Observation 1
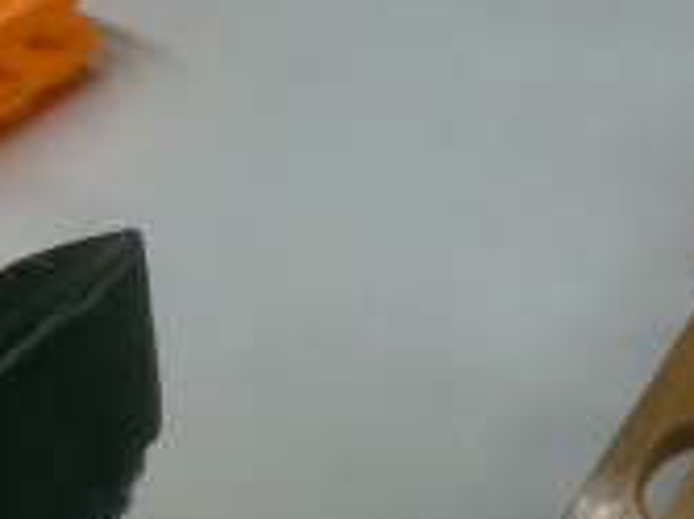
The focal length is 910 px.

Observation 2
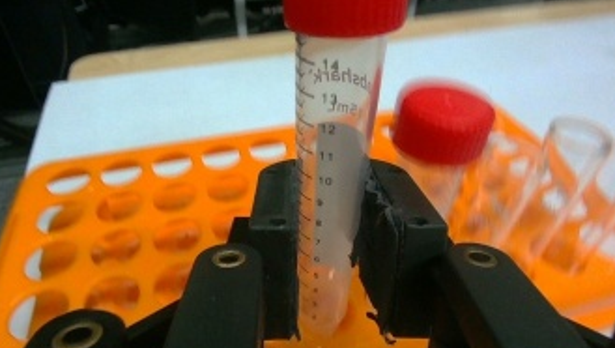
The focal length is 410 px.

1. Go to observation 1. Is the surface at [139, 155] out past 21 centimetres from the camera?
Yes
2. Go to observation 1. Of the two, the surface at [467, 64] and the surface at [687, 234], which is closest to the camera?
The surface at [687, 234]
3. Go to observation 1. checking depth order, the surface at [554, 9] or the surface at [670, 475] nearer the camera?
The surface at [670, 475]
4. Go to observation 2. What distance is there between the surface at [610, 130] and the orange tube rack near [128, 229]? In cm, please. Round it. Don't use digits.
Thirty-three centimetres
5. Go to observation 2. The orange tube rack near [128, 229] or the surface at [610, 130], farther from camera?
The surface at [610, 130]
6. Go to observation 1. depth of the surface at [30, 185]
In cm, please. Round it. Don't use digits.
Thirty-four centimetres
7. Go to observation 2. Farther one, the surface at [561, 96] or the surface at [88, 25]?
The surface at [88, 25]
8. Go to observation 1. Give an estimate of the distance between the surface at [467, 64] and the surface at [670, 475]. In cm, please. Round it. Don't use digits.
Eighteen centimetres
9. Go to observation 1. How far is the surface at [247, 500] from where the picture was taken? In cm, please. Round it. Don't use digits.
Twenty-four centimetres
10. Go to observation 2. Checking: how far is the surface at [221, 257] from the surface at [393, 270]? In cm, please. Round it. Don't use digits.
Three centimetres
